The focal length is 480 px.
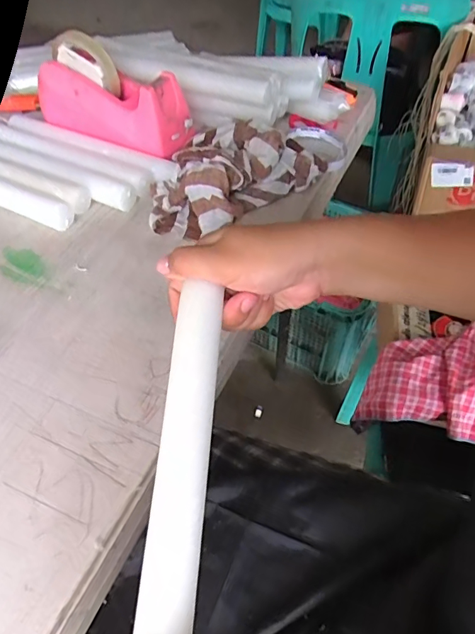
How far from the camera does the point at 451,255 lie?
32.2 centimetres

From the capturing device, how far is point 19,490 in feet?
1.048

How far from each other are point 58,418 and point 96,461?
48 millimetres

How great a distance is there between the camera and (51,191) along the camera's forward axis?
0.501 meters

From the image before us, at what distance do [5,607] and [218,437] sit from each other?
12.33 inches

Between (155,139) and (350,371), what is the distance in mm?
849

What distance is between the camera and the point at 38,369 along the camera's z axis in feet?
1.260

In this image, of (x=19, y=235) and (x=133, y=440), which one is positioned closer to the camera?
(x=133, y=440)

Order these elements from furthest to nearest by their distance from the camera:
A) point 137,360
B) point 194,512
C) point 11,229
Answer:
1. point 11,229
2. point 137,360
3. point 194,512

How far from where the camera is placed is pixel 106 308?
428 mm

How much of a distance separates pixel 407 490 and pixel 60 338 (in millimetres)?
338

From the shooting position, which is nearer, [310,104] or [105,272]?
[105,272]

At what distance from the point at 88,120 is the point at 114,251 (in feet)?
0.627

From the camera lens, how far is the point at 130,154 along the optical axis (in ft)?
1.782

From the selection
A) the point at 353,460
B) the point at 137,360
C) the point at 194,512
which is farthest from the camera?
the point at 353,460

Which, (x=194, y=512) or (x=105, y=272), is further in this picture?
(x=105, y=272)

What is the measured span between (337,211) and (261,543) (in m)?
0.949

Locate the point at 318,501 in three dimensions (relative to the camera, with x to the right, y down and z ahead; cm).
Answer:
(7.8, 17.9, 46.1)

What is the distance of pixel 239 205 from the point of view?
0.487 meters

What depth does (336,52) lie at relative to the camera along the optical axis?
1.160 meters

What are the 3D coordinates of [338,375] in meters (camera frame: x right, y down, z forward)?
(0.257, 0.148, 1.210)

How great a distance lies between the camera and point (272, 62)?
0.583 meters

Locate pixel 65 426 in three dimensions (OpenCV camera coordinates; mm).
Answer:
(-126, 81, 351)
